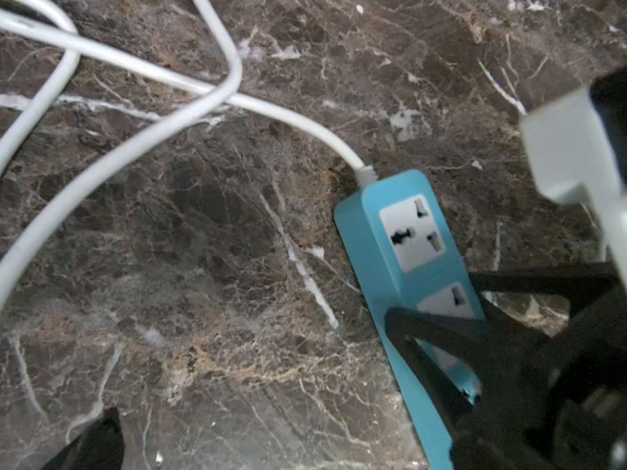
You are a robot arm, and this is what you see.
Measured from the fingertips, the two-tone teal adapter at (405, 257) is 116 mm away.
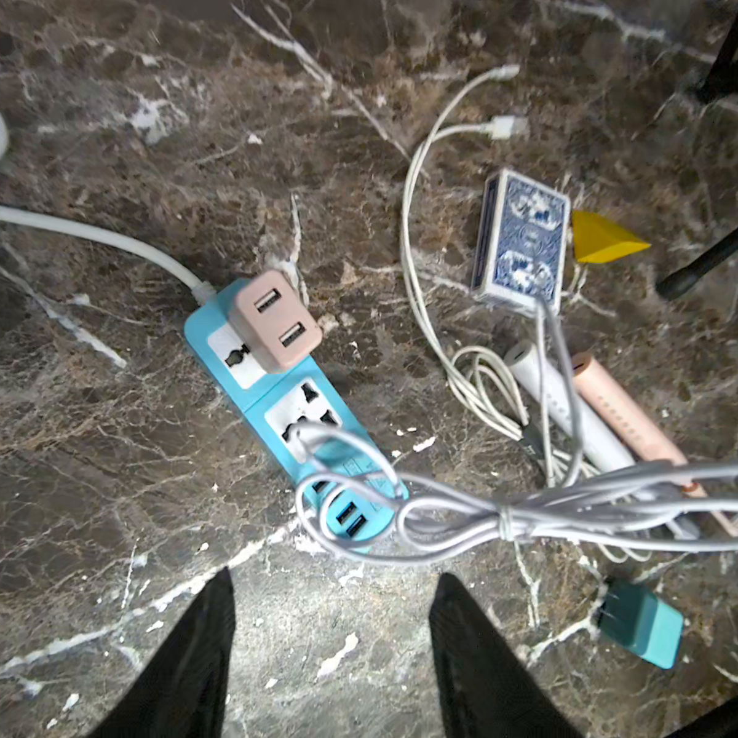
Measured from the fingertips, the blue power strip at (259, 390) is 139 mm away.
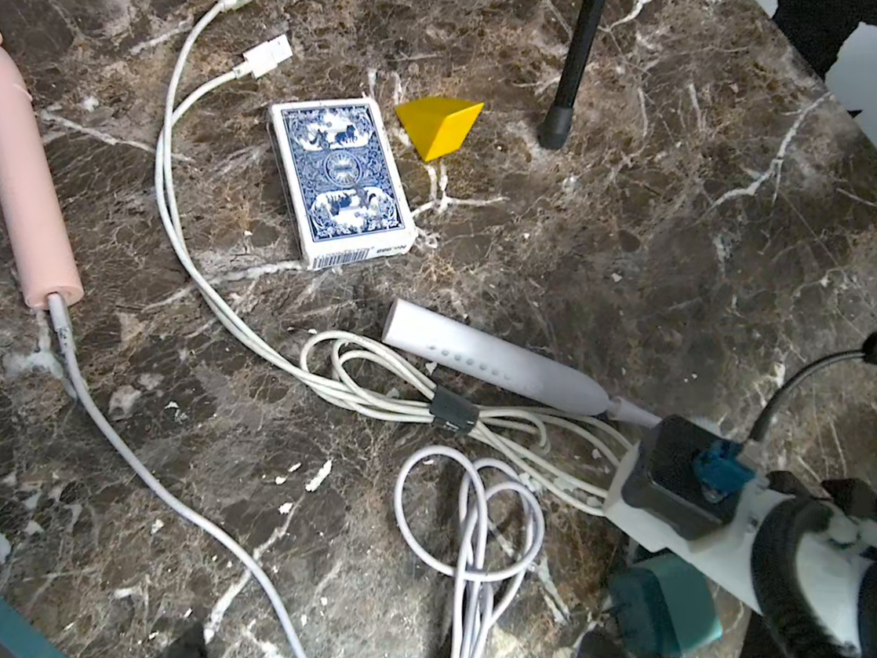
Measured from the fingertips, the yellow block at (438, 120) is 287 mm away.
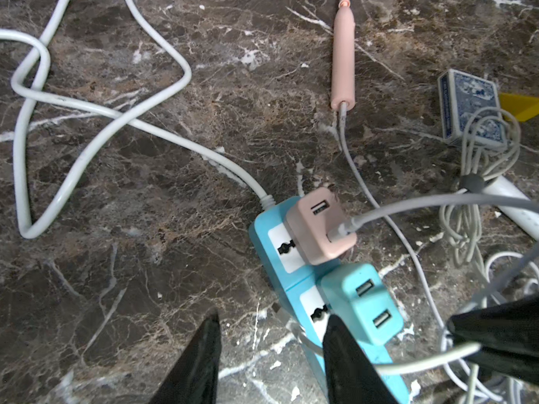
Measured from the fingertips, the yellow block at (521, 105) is 404 mm away.
